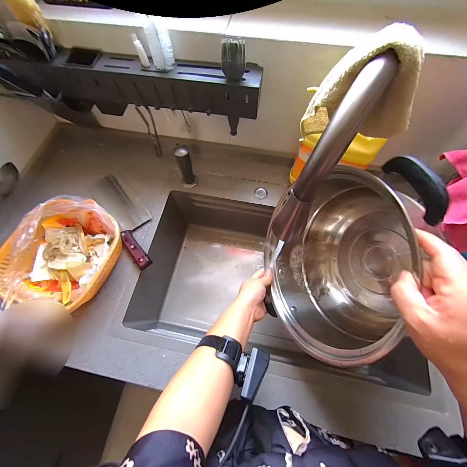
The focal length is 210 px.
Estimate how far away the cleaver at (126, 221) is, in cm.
56.0
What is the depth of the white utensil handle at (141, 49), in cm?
40.9
